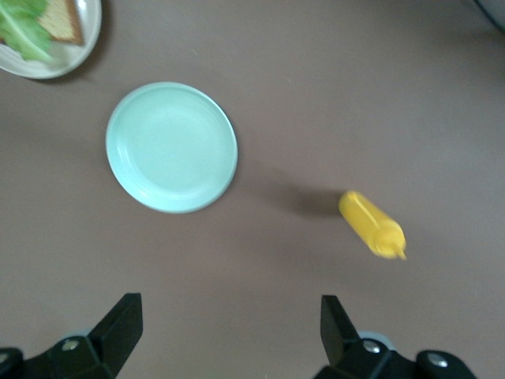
Set the gripper width for the mint-green plate at pixel [170, 141]: how wide is it?
Answer: 20.0 cm
The mint-green plate at pixel [170, 141] is how far from the camera?
Answer: 48.4 cm
